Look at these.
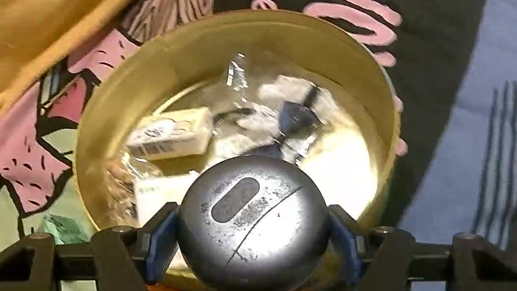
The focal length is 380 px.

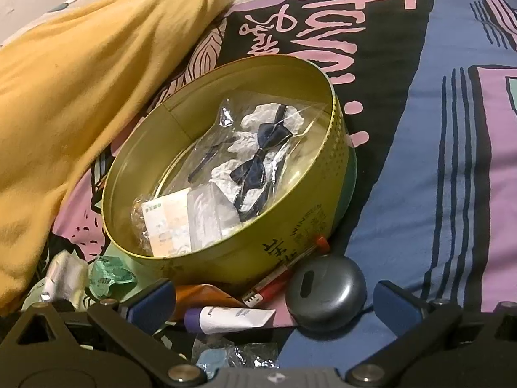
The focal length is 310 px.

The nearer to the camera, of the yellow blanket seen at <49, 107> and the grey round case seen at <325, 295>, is the grey round case.
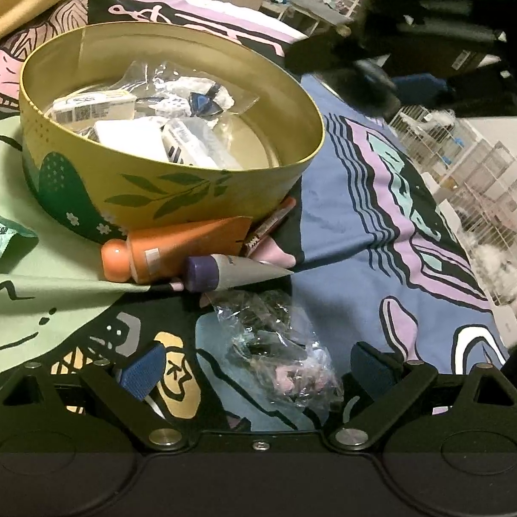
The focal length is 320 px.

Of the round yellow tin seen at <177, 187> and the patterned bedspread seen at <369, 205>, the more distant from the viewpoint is the patterned bedspread.
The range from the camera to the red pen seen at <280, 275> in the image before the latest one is 0.248 m.
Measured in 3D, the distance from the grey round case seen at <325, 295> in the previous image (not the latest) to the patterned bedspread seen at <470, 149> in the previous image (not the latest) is 0.186 m.
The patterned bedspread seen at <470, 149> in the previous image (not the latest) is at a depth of 0.245 m.
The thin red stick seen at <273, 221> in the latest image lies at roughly 0.253 m from the camera.
